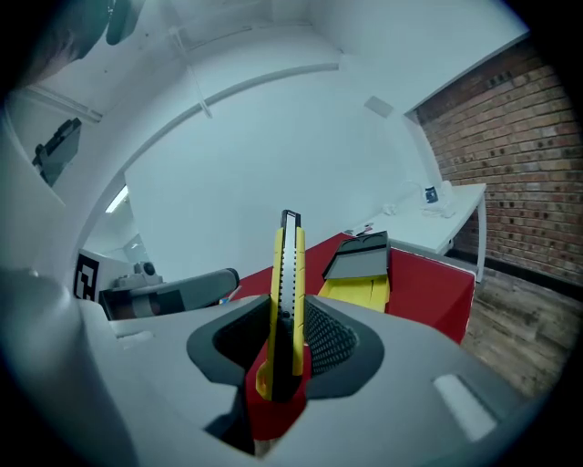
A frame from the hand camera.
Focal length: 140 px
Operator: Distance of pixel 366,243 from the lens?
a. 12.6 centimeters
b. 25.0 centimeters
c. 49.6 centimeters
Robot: c
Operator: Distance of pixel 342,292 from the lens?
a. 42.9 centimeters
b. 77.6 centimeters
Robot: a
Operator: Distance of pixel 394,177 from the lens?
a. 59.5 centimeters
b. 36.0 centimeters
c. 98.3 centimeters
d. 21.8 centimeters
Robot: c
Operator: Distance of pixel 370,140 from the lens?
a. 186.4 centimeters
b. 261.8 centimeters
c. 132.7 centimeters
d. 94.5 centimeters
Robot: d
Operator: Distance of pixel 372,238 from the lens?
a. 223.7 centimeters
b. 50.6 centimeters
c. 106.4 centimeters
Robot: b
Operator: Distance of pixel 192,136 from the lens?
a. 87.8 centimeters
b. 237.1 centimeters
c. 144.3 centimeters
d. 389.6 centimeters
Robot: a
